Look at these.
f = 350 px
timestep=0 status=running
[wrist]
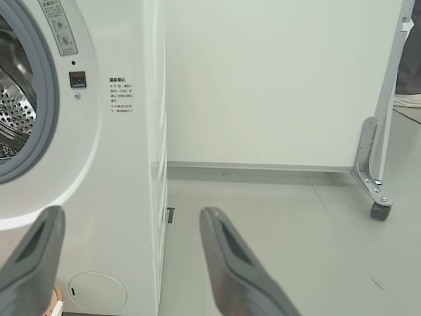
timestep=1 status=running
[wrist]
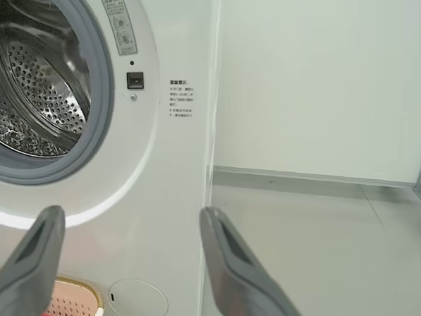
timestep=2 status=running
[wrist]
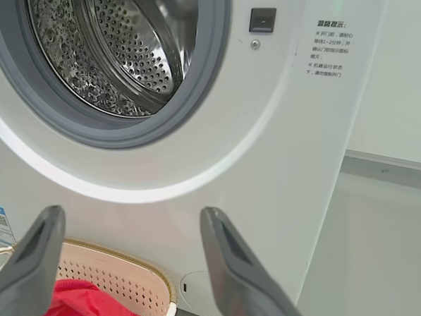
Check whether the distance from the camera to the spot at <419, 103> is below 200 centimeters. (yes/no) Yes
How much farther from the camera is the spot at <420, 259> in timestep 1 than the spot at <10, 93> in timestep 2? 42.2 centimeters
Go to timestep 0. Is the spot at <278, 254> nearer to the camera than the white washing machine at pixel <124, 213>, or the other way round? The white washing machine at pixel <124, 213>
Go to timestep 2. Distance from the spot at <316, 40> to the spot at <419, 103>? Around 63.2 centimeters
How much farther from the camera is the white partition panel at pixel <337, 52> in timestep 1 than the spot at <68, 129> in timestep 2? 45.6 centimeters
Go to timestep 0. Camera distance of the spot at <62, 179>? Around 46.3 centimeters
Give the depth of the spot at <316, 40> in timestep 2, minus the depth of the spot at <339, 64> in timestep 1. -59.9 centimeters
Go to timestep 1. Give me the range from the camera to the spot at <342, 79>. Around 92.1 centimeters
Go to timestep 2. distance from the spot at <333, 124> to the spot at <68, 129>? Around 30.4 centimeters
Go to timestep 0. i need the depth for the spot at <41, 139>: Around 43.5 centimeters
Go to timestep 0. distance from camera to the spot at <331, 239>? Around 89.2 centimeters
